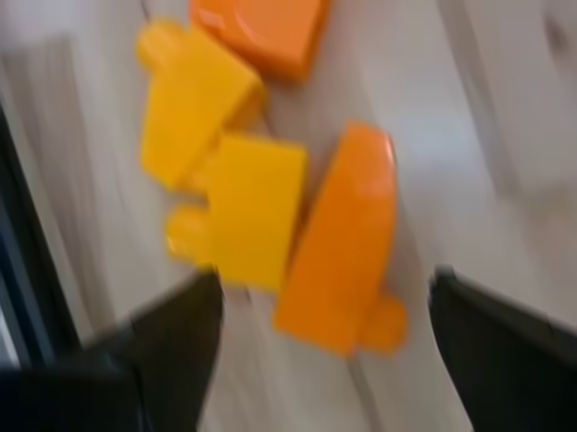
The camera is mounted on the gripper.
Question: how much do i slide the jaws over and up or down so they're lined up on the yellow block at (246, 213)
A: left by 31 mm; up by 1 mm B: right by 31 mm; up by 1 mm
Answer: A

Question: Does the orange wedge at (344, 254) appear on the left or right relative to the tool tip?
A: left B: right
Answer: B

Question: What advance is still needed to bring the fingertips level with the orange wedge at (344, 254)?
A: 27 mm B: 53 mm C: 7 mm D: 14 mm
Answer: B

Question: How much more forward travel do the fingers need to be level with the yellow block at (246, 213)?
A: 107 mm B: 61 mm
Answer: B

